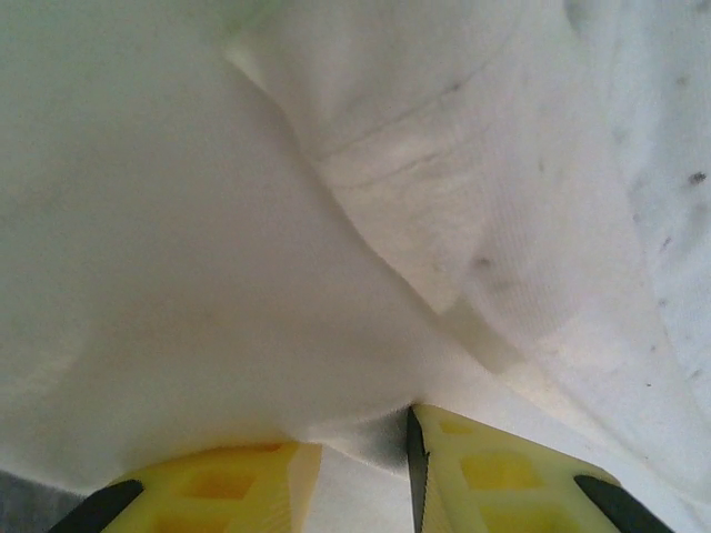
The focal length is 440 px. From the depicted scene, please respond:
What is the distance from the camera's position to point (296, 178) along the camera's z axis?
74mm

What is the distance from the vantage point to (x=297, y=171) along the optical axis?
0.074 metres

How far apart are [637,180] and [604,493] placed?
0.074 metres

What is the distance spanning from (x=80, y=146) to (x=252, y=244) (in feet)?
0.095

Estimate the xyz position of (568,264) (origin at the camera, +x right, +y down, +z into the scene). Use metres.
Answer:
(0.051, -0.001, 0.101)

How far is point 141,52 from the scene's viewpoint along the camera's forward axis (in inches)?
2.40

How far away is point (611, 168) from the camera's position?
0.328ft

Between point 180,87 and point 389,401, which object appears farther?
point 389,401

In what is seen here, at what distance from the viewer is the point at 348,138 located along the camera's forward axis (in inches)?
2.94

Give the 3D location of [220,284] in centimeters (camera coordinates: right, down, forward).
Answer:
(-2.2, 0.3, 7.5)

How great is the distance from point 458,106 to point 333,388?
0.195 ft

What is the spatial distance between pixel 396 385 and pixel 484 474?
2.6 cm

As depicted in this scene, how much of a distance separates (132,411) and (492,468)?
0.064 metres

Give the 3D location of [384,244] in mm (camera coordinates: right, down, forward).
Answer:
(7, -4, 84)

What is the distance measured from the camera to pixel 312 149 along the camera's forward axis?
0.241 ft

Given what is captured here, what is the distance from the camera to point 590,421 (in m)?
0.130

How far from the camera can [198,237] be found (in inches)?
2.82

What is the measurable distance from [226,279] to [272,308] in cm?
1.0

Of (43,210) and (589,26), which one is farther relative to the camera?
(589,26)

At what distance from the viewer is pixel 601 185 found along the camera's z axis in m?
0.100
